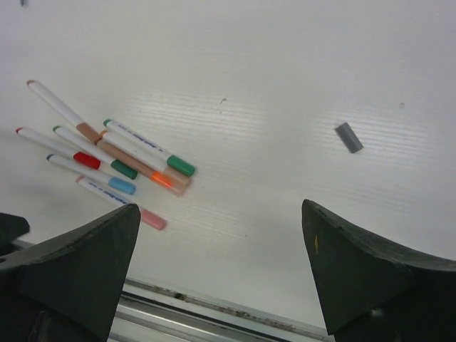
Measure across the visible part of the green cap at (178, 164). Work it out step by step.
Actual size ≈ 3.2 cm
Opposite edges: (168, 158), (193, 173)
Size in the image = √((193 - 168)² + (173 - 158)²) = 29 px
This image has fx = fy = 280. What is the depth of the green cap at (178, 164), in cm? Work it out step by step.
Distance = focal length × actual size / size in the image = 280 × 3.2 / 29 = 30.9 cm
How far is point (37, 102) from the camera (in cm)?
35.2
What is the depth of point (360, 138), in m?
0.278
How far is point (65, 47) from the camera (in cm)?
34.2
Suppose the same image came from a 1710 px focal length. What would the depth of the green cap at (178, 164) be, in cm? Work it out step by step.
Distance = focal length × actual size / size in the image = 1710 × 3.2 / 29 = 188.7 cm
